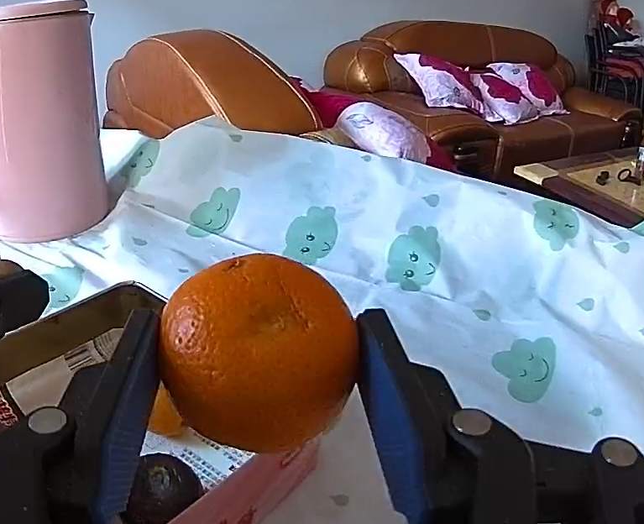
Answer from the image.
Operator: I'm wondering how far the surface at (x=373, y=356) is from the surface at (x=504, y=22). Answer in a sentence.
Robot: The surface at (x=373, y=356) lies at a distance from the surface at (x=504, y=22) of about 384.1 cm.
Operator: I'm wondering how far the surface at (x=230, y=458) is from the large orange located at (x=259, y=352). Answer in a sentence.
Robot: The surface at (x=230, y=458) lies at a distance from the large orange located at (x=259, y=352) of about 16.7 cm.
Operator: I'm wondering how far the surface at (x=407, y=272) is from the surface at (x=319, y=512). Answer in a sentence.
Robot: The surface at (x=407, y=272) lies at a distance from the surface at (x=319, y=512) of about 22.7 cm.
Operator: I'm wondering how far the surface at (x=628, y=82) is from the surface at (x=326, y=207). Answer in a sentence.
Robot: The surface at (x=628, y=82) lies at a distance from the surface at (x=326, y=207) of about 393.6 cm.
